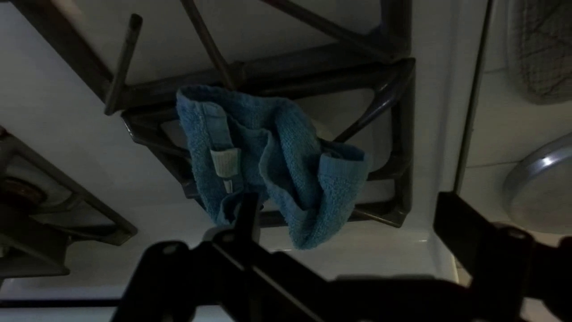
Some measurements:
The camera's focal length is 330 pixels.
Query: Give an estimate of the distance between the metal lid at (543, 192) and the bench at (496, 129). Measure in centimetres.
Result: 10.9 cm
Query: Estimate depth: the crumpled blue towelling cloth at (295, 170). Measure in centimetres.
Result: 25.3 cm
Query: Estimate how far from the lens the bench at (496, 129) is. Measure in centimetres.
Result: 28.9 cm
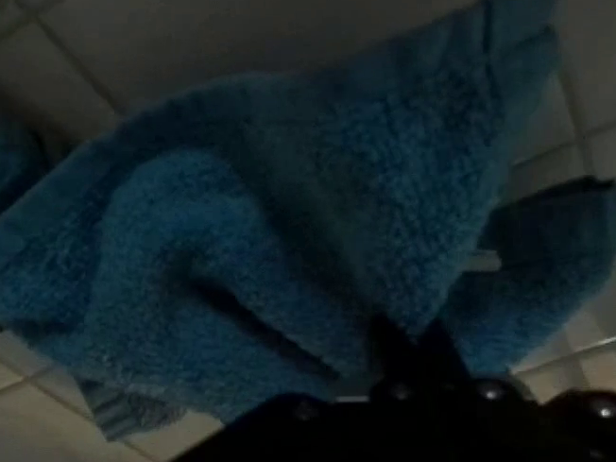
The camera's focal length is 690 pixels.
Query: Give an estimate of the distance between the spot at pixel (172, 227) and the spot at pixel (68, 418). Measure in centimetres.
Result: 16.6 cm
Query: Estimate depth: the spot at pixel (20, 47). Measure in centimetres.
Result: 17.8 cm
Query: Estimate how far from the lens the spot at pixel (172, 227) is. Measure in centimetres.
Result: 17.0 cm
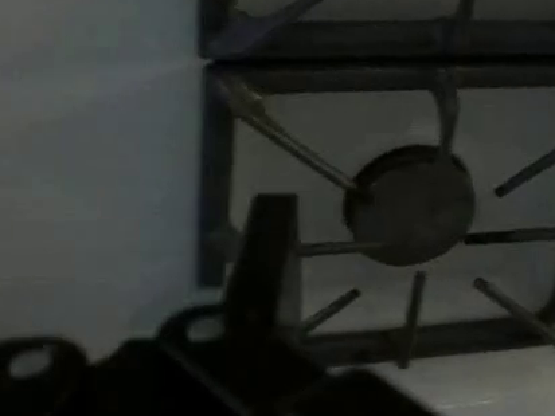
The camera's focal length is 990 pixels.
Query: Give an estimate of the distance between the spot at pixel (203, 159) and the spot at pixel (195, 199). Measure in centimetres.
Result: 2.9 cm
Query: Estimate depth: the spot at pixel (316, 137). Measure in centimetres.
Result: 55.9 cm
Query: Estimate how far from the lens the spot at pixel (203, 159) is. Measure in centimetres.
Result: 55.3 cm
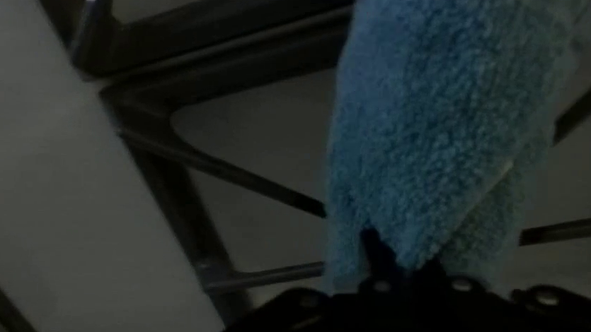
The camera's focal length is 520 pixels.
Query: Give an estimate of the distance between the cloth at (448, 107) and the spot at pixel (214, 97). Measure in centimetres.
Result: 13.2 cm
Query: Estimate depth: the cloth at (448, 107). Measure in centimetres.
Result: 13.3 cm
Query: Estimate how far from the lens the spot at pixel (214, 97) is. Measure in centimetres.
Result: 23.9 cm
